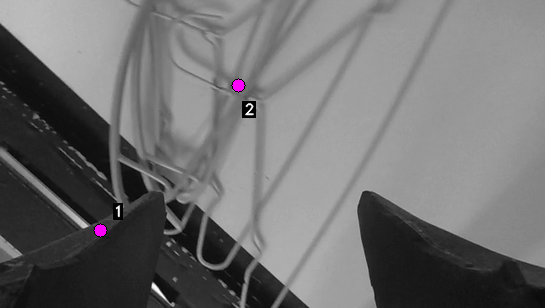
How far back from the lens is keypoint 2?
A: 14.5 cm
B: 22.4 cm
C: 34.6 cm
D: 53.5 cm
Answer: C
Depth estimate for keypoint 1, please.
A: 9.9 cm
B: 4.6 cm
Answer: A
